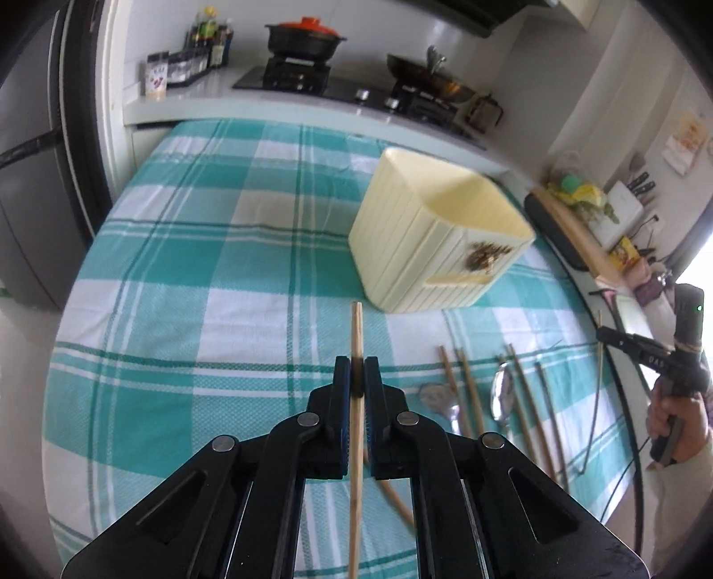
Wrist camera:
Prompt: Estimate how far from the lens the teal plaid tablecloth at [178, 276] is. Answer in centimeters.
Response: Its depth is about 23.5 centimeters.

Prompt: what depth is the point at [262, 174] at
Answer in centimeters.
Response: 37.3 centimeters, roughly.

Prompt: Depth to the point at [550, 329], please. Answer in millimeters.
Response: The camera is 371 millimeters from the point at [550, 329].

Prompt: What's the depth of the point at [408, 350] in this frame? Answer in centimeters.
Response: Estimated at 26.9 centimeters.

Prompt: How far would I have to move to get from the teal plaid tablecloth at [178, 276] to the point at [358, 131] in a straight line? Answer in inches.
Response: 19.8 inches or so.

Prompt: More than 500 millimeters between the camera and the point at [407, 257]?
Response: No.

